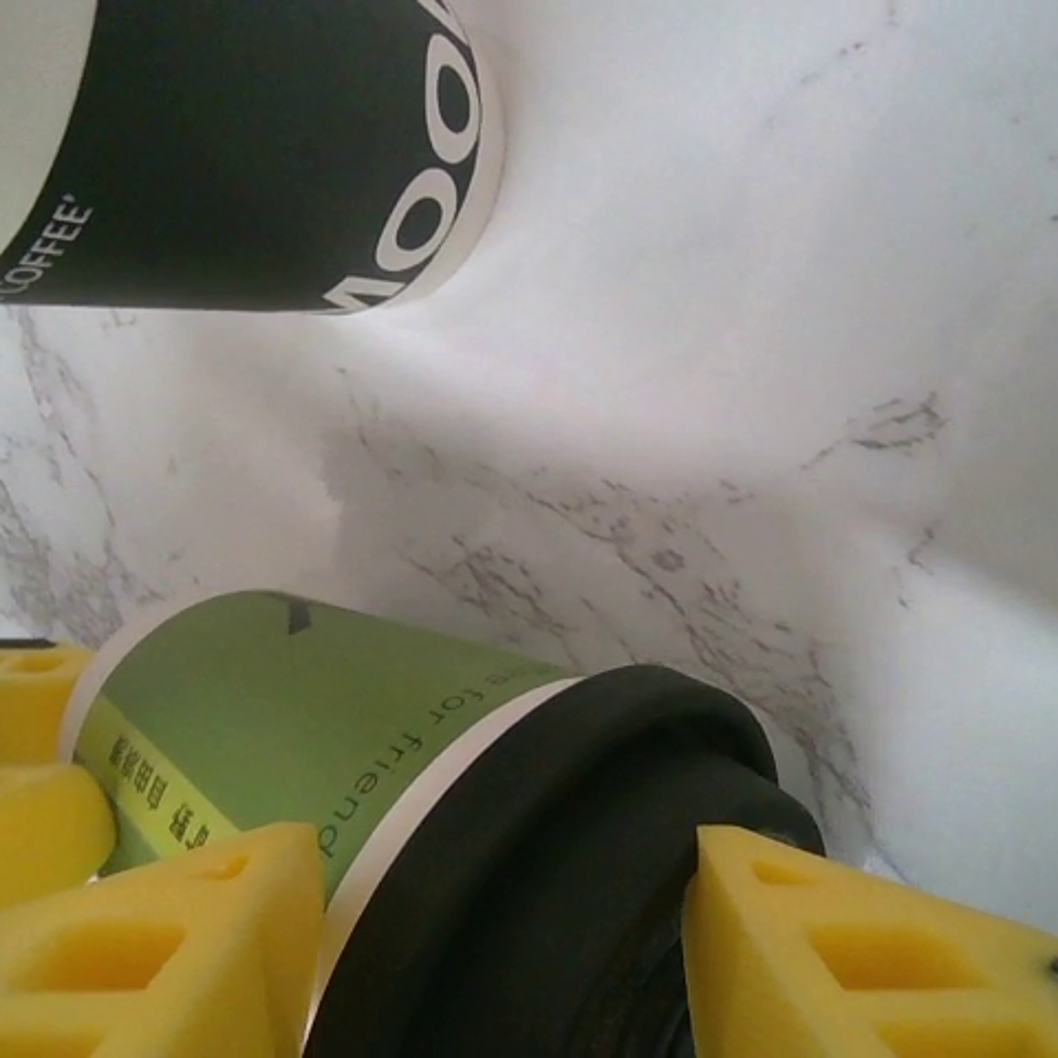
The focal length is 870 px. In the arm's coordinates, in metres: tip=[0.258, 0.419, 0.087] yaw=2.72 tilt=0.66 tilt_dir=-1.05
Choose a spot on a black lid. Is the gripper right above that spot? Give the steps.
Black lid: at (605, 882)
Spot straight below the gripper: (498, 871)
Offset right in the picture ≈ 0.013 m
Offset up in the picture ≈ 0.003 m
Picture right, in the arm's axes = (cos(yaw), sin(yaw)) = (cos(2.72), sin(2.72)) = (-0.912, 0.409)
Picture up, in the arm's axes = (-sin(yaw), cos(yaw)) = (-0.409, -0.912)
Move = offset right · picture right + offset up · picture up = 0.013 · (-0.912, 0.409) + 0.003 · (-0.409, -0.912) = (-0.013, 0.003) m
Target = tip + move = (0.258, 0.419) + (-0.013, 0.003) = (0.245, 0.422) m
Distance to move = √((-0.013)² + 0.003²) = 0.013 m
Lined up (within 0.02 m)? 0.013 < 0.02, so yes
